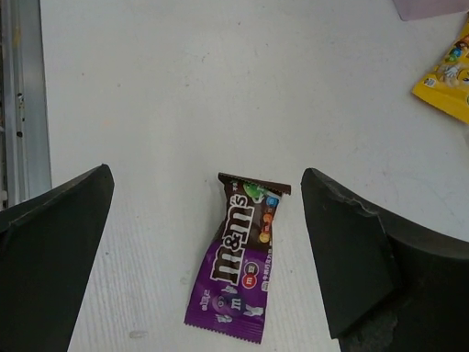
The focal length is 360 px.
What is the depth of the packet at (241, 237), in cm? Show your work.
Real size ≈ 12.4 cm
Endpoints: (222, 333), (253, 179)
Size in the image = √((253 - 222)² + (333 - 179)²) = 157 px
Distance = focal length × real size / size in the image = 360 × 12.4 / 157 = 28.4 cm
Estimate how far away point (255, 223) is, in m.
0.291
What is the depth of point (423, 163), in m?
0.338
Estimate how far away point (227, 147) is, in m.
0.334
